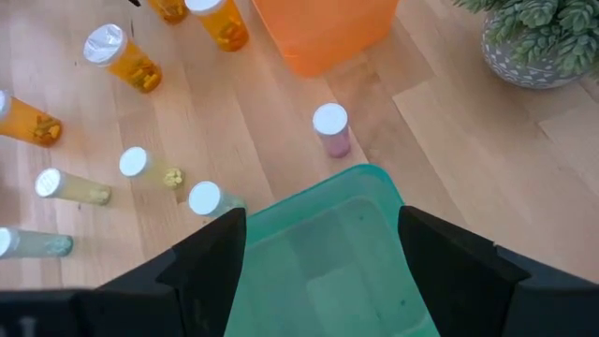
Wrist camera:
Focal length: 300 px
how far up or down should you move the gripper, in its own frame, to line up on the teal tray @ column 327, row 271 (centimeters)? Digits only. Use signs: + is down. +11.7
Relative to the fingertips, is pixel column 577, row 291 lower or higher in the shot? lower
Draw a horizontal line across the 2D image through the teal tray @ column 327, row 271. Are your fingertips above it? yes
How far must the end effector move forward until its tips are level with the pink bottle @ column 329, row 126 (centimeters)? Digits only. 12.9
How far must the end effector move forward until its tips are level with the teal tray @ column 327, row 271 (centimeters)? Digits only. 11.4
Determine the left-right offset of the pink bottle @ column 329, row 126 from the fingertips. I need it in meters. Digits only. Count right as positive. +0.013
